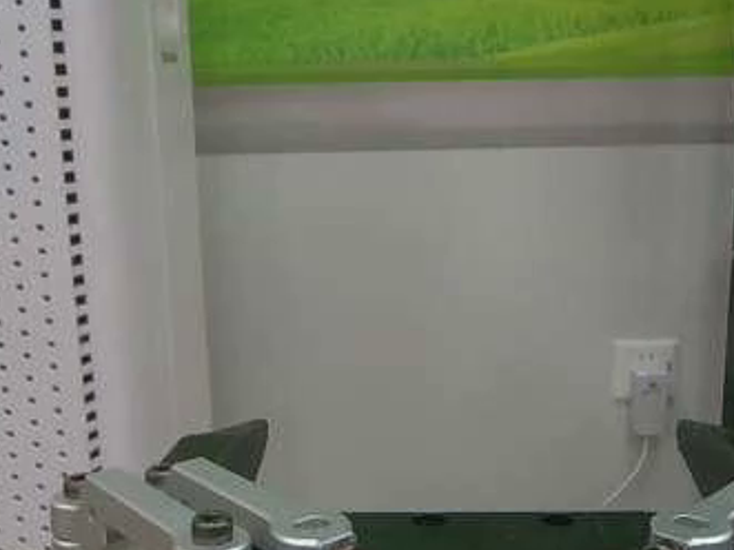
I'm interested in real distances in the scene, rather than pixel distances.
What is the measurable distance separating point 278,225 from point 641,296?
0.47 metres

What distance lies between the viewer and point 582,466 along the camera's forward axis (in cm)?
116.3

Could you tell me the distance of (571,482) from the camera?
1170mm

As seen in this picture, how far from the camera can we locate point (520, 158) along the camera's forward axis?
106.8 centimetres

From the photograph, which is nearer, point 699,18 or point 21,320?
point 21,320

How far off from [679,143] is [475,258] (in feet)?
0.96

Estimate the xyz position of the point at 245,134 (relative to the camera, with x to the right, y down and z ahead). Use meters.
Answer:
(-0.147, -0.172, 1.072)

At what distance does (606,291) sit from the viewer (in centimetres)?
110.5

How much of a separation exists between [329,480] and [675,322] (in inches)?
19.73

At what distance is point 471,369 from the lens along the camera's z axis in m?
1.14

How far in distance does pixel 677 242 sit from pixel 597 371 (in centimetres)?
19.7

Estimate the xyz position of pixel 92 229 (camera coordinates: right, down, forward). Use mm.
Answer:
(-180, -30, 587)

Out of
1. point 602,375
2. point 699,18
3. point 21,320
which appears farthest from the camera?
point 602,375

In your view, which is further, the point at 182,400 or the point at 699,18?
the point at 699,18

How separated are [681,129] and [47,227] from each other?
77.7cm

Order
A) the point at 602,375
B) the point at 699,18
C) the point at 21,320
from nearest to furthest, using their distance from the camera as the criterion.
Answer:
1. the point at 21,320
2. the point at 699,18
3. the point at 602,375

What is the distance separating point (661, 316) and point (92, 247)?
77.1 centimetres

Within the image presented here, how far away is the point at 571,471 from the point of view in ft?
3.82

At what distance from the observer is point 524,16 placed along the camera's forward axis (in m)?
1.03

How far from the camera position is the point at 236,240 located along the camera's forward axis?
3.628ft

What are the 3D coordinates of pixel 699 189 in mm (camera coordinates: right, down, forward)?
(420, -107, 1069)

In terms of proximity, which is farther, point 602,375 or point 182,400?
point 602,375

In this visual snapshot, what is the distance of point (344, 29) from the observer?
103.8cm
